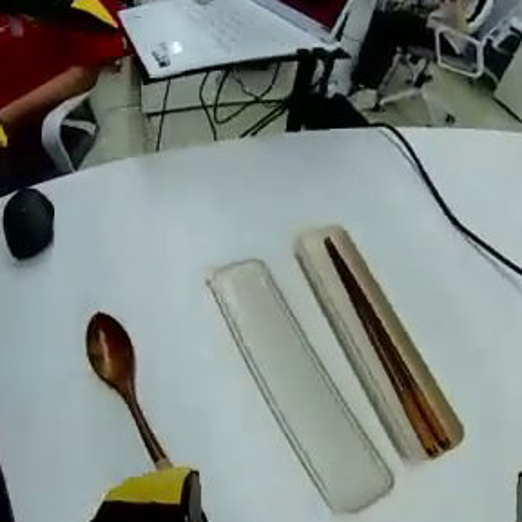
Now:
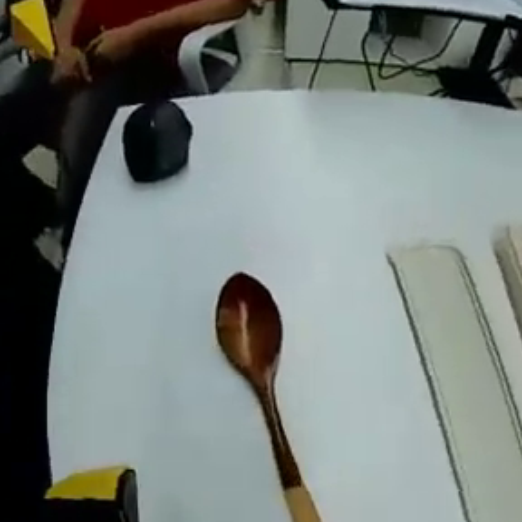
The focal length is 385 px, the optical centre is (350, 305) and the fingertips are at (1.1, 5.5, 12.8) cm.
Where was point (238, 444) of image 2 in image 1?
[117, 439]
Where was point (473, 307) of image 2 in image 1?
[279, 303]
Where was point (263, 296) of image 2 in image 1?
[116, 327]
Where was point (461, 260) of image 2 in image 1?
[265, 268]
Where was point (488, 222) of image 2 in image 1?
[289, 231]
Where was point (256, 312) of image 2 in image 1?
[113, 340]
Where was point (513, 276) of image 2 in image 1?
[311, 271]
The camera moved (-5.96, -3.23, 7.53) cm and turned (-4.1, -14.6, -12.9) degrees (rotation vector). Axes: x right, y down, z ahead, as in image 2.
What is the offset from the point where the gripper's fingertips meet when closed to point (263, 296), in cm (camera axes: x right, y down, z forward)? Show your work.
In image 1: (116, 327)
Lens distortion: too large to triangulate
Depth ≈ 23.0 cm
Right of the camera = (x - centre x) × depth / focal length = (263 - 350) × 23.0 / 385 = -5.2 cm
Down from the camera = (y - centre y) × depth / focal length = (296 - 305) × 23.0 / 385 = -0.5 cm
From the fingertips = (right, down, depth) - fingertips = (-5.2, -0.5, 23.0) - (1.1, 5.5, 12.8) = (-6.3, -6.0, 10.2) cm
Between the fingers? no
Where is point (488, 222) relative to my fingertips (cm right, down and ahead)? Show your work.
In image 1: (289, 231)
Lens distortion: too large to triangulate
Depth ≈ 30.9 cm
Right of the camera ≈ 11.8 cm
Down from the camera ≈ -7.1 cm
From the fingertips = (right, down, depth) - fingertips = (11.8, -7.1, 30.9) - (1.1, 5.5, 12.8) = (10.7, -12.6, 18.1) cm
Between the fingers? no
